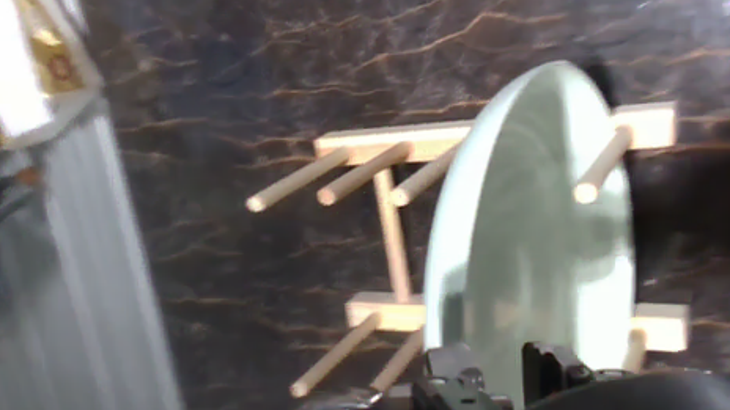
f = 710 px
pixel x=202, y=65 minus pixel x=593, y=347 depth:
119 mm
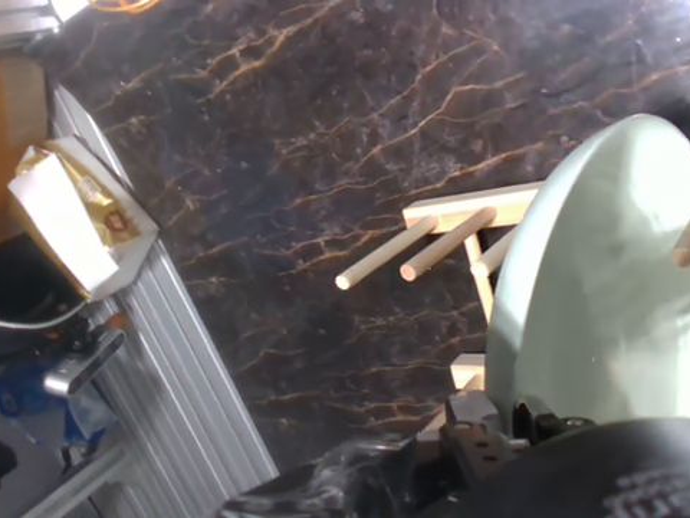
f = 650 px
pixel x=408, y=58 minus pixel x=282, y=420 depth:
-208 mm
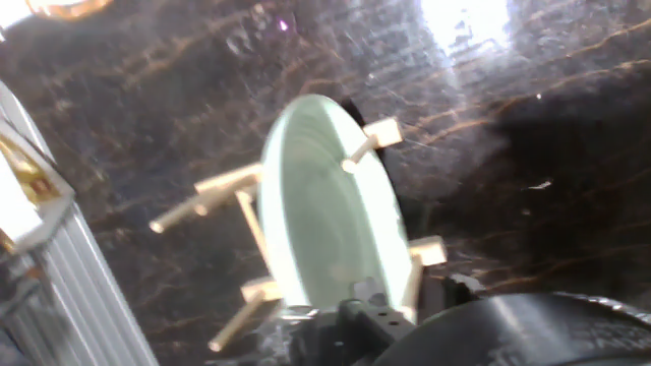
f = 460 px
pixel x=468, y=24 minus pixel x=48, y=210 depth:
-136 mm
